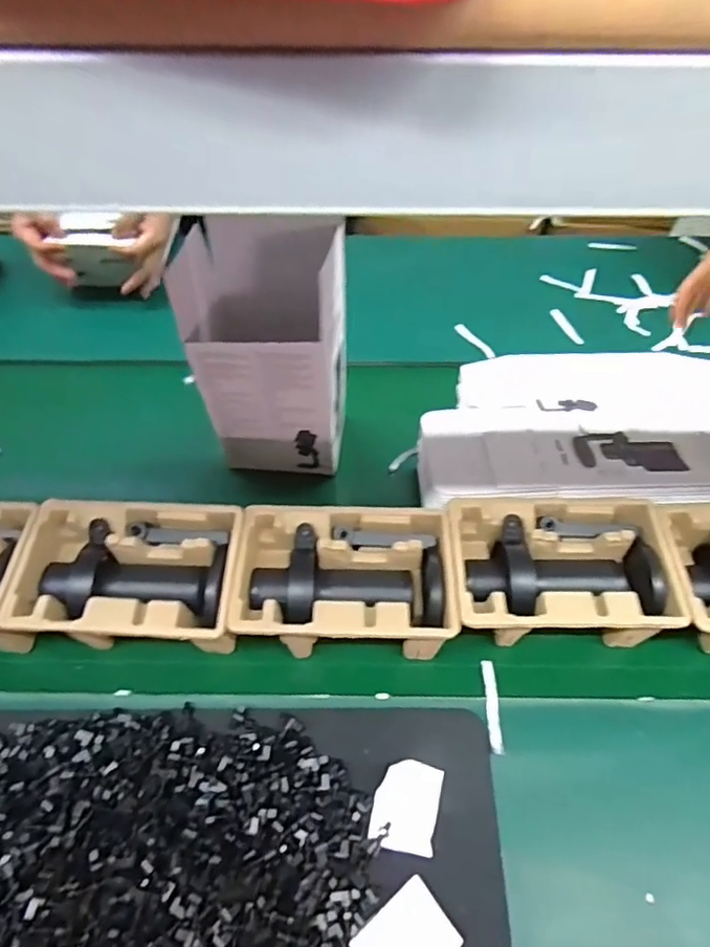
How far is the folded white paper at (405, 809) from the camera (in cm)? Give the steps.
Opposite edges: (414, 760), (398, 853)
Real size ≈ 9.0 cm
Size in the image = √((414 - 398)² + (853 - 760)²) = 94 px
Focal length ≈ 580 px
Distance = focal length · real size / size in the image = 580 · 9.0 / 94 = 55.5 cm
